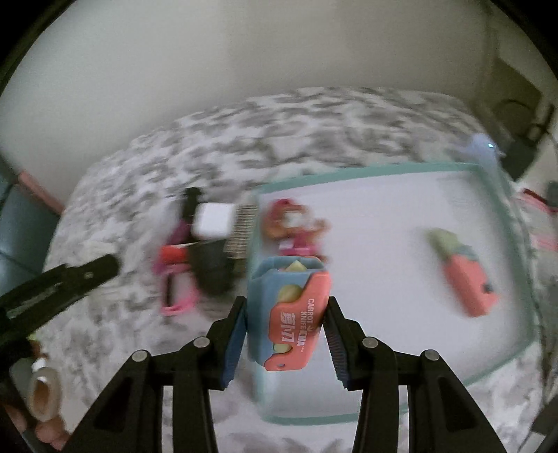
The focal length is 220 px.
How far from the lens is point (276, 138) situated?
28.0cm

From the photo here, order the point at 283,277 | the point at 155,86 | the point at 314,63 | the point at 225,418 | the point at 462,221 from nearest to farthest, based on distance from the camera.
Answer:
the point at 283,277, the point at 225,418, the point at 462,221, the point at 314,63, the point at 155,86

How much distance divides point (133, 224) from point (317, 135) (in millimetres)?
323

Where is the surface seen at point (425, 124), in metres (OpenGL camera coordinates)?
(0.231, 0.196, -0.249)

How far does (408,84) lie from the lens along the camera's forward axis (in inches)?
12.29

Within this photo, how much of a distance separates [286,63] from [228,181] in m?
0.310

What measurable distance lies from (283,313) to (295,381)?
0.343 feet

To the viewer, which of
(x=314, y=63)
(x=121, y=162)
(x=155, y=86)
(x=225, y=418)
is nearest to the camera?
(x=225, y=418)

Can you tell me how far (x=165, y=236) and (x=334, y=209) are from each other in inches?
8.65

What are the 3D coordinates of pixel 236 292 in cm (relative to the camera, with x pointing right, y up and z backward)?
(-4.7, -4.7, -20.8)

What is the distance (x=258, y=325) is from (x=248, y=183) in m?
0.202

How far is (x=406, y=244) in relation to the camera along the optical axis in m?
0.186

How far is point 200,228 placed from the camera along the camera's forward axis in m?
0.216

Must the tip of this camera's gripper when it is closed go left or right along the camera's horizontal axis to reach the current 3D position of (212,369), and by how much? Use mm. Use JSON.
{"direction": "left", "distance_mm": 27}

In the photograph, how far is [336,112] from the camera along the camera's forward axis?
294 millimetres

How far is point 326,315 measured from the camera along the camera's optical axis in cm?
10.2

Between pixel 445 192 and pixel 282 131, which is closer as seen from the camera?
pixel 445 192

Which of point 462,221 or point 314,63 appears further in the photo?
point 314,63

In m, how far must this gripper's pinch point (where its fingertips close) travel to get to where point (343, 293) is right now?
0.075

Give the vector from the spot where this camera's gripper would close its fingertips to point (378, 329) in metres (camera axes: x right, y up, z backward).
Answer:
(0.081, -0.036, -0.033)

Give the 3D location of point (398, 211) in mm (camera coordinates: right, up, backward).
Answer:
(121, 36, -201)

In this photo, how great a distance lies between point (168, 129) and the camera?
16.20 inches

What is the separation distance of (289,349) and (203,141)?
365 millimetres

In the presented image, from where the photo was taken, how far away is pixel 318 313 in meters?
0.102

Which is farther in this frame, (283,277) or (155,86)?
(155,86)

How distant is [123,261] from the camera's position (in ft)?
0.877

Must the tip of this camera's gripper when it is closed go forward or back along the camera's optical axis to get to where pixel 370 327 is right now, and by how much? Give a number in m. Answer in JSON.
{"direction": "forward", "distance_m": 0.035}
